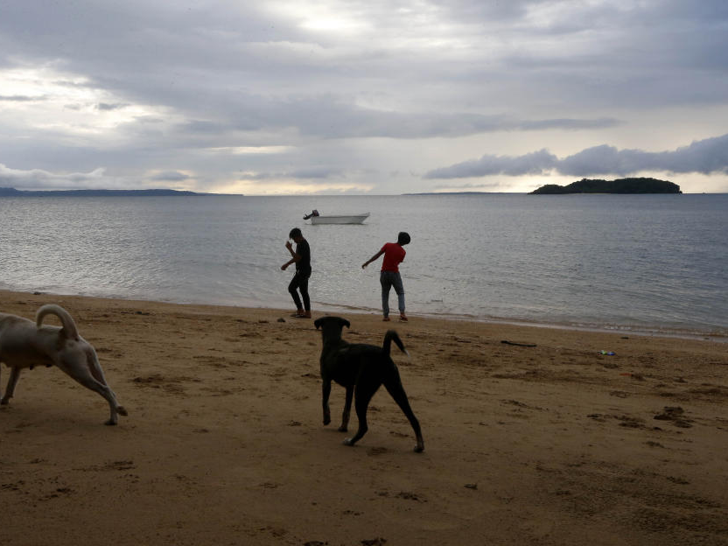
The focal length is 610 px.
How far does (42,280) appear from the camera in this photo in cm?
2347

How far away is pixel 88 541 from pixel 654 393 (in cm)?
699

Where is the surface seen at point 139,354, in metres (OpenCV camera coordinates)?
(-3.08, 1.12, 8.33)

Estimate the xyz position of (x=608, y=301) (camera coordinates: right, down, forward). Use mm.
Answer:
(8272, 965, 21054)

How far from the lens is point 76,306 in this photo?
14353mm

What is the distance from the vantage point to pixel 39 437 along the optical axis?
4842 mm

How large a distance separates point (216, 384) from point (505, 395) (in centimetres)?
336

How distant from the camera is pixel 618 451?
17.6 ft

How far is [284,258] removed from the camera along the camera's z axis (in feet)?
115

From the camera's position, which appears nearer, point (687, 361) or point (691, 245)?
point (687, 361)

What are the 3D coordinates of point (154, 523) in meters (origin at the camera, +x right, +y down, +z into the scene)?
(-1.23, 1.47, 3.56)

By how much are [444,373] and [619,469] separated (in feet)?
11.9

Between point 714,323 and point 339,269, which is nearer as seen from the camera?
point 714,323

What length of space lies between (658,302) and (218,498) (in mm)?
20187

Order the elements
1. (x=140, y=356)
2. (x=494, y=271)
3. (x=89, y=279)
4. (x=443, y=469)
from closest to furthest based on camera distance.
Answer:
(x=443, y=469) < (x=140, y=356) < (x=89, y=279) < (x=494, y=271)

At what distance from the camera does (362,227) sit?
79409mm

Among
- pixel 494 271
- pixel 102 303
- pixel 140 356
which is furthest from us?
pixel 494 271

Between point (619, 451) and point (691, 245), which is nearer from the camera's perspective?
point (619, 451)

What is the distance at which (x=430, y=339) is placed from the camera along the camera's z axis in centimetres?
1140

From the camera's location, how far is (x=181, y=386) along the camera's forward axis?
677 centimetres

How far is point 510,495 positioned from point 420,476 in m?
0.65

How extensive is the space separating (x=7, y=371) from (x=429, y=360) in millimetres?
5649

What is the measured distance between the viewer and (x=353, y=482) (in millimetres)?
4343
